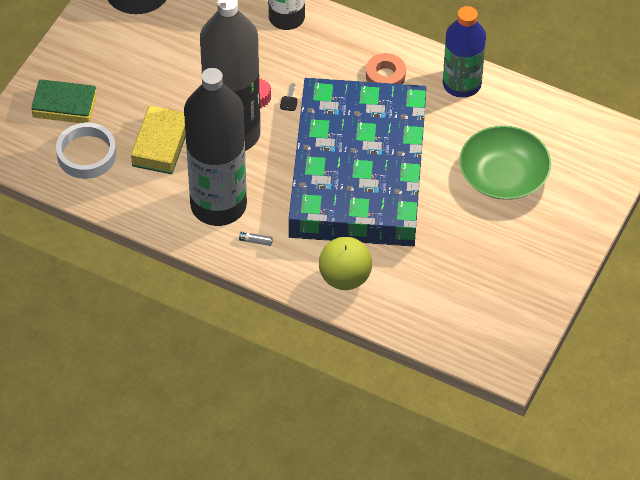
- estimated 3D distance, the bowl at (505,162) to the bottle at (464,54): 18 centimetres
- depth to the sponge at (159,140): 382 centimetres
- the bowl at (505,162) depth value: 383 centimetres
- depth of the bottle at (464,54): 383 centimetres
